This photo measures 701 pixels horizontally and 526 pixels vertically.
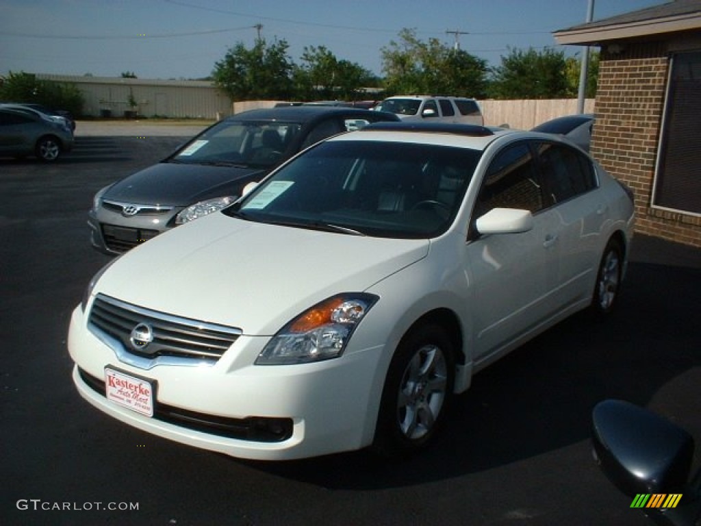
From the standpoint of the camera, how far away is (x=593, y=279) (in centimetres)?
558

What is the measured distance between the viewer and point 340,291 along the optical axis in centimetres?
333

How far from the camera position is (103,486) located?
3.38m

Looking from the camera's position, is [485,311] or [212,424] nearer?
[212,424]

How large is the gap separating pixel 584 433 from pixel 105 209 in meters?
5.01

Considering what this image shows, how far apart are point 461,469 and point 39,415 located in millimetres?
2348

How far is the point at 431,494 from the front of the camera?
3.35 meters

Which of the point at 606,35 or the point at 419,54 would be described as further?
the point at 419,54

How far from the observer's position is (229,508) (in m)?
3.21

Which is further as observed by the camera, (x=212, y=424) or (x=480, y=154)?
(x=480, y=154)

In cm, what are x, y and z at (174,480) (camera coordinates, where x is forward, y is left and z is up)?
(344, 83, -102)

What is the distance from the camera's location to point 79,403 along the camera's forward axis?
168 inches

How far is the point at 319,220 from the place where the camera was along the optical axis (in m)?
4.27

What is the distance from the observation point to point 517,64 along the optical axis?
38.4 m

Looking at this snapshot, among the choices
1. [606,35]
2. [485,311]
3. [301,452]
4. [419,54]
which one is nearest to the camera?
[301,452]

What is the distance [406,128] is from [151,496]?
2917mm

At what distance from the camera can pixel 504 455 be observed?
3.74 m

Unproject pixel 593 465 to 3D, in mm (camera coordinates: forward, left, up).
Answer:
(3660, -1219, -1014)

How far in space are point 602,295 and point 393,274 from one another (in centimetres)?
300

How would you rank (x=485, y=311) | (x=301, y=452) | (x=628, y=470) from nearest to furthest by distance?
(x=628, y=470)
(x=301, y=452)
(x=485, y=311)

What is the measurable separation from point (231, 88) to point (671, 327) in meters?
54.2

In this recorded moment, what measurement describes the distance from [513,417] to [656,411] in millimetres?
885

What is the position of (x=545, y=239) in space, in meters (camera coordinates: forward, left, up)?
(4.68, -1.25, 0.15)
